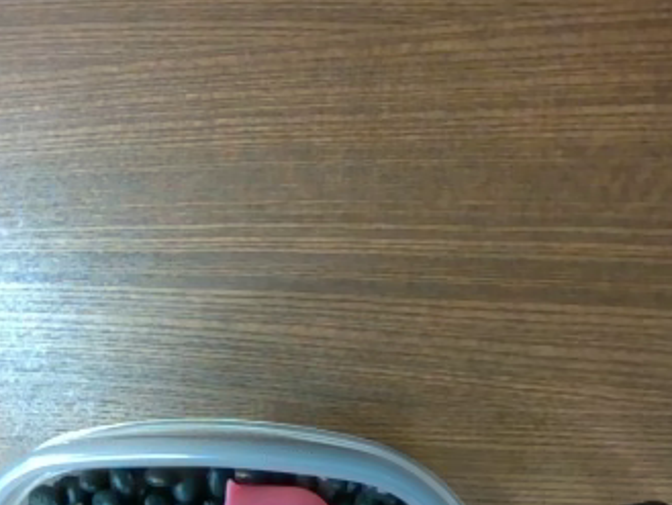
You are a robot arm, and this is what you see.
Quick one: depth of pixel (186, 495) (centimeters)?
19.9 cm
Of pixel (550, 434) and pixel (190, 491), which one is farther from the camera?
pixel (550, 434)
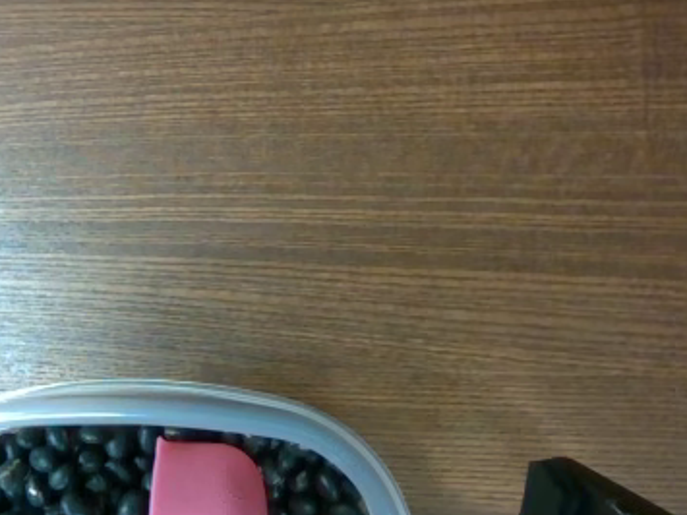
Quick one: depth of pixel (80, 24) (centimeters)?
26.9 cm
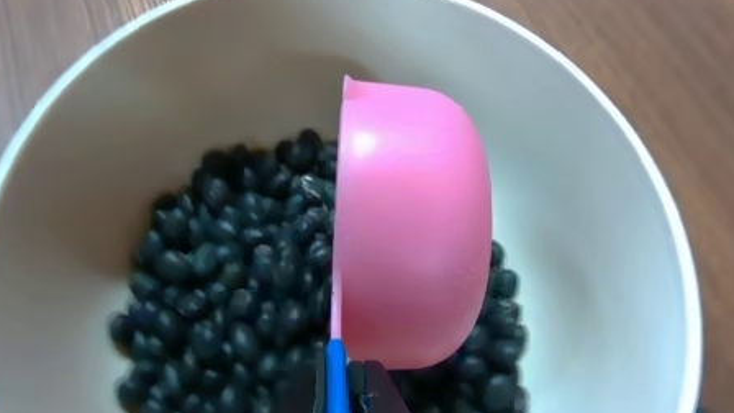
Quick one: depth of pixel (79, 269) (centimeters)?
14.7 cm
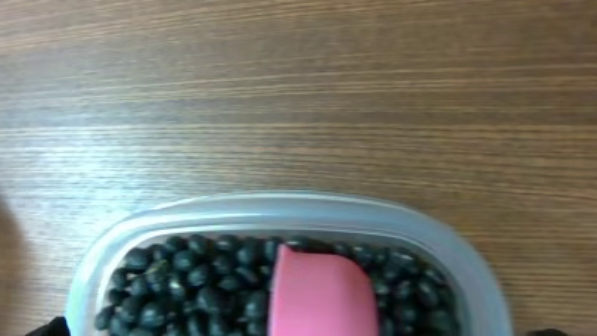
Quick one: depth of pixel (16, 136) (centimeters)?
30.6 cm
